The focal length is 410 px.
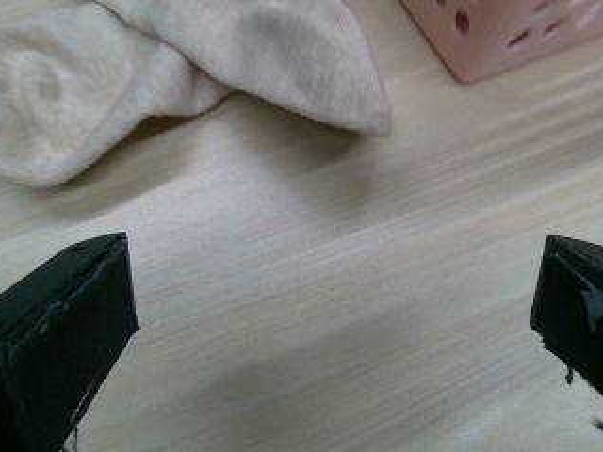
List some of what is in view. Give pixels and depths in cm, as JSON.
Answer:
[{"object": "beige socks", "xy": [179, 64], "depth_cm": 16.6}]

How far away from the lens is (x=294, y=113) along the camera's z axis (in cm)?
16.0

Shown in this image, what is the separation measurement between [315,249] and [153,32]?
11.5cm

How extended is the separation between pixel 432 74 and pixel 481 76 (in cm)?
1.9

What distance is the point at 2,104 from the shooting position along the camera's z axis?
16.0cm

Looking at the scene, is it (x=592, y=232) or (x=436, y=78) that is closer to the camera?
(x=592, y=232)

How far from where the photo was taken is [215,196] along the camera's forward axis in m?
0.148

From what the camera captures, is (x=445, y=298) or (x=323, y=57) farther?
(x=323, y=57)

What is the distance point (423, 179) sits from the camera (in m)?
0.151

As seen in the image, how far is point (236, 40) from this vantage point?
0.169m

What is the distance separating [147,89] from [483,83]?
0.442ft

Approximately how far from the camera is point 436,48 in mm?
166

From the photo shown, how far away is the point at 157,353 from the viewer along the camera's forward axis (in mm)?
129

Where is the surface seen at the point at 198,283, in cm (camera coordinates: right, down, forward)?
(-3.4, 1.9, 13.7)

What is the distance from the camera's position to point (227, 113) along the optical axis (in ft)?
0.524

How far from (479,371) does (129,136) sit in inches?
5.85

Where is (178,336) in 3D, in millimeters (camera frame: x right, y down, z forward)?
(-40, 36, 131)
